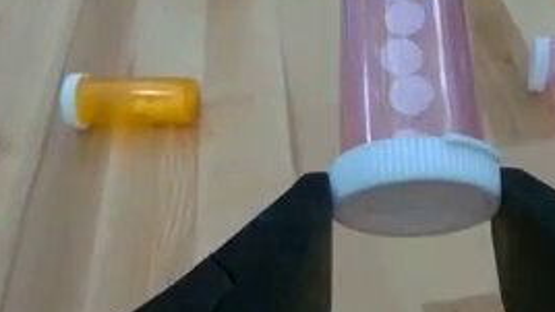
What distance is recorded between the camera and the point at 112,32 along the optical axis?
16.00 inches

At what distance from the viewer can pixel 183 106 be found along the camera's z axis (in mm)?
335

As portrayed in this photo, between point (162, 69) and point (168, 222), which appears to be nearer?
point (168, 222)

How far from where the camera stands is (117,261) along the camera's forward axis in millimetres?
293

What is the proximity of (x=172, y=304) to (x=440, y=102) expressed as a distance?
0.050 metres

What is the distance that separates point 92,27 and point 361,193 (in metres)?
0.349

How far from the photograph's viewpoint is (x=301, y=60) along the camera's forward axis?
1.204ft

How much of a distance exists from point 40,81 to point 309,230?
331 mm

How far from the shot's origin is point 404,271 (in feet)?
0.886

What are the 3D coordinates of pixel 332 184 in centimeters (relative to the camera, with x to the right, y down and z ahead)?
(0.8, 0.4, 10.1)

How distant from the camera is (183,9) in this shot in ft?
1.364

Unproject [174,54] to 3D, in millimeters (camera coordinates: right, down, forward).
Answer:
(-57, -58, 385)

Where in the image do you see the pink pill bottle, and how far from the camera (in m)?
(402, 50), 0.104 m

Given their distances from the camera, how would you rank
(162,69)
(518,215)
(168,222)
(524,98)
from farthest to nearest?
1. (162,69)
2. (524,98)
3. (168,222)
4. (518,215)

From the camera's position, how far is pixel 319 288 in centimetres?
9.2

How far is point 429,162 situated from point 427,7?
0.030 metres

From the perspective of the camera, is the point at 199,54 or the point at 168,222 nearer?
the point at 168,222

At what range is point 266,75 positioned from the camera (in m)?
0.362
